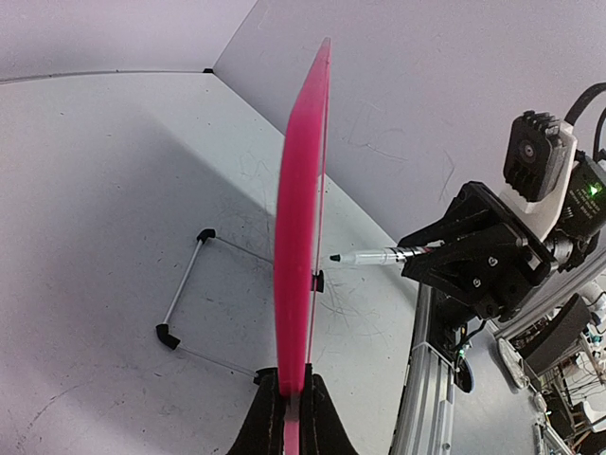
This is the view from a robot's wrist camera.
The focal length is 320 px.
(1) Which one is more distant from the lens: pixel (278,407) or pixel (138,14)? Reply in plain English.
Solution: Pixel (138,14) sits farther back.
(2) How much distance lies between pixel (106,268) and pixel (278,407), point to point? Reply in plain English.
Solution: Straight line: 26.3cm.
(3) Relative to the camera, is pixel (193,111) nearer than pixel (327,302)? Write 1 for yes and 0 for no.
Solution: 0
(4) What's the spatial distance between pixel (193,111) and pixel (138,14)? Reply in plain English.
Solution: ~22.6cm
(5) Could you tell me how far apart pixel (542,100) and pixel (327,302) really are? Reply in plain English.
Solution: ~61.9cm
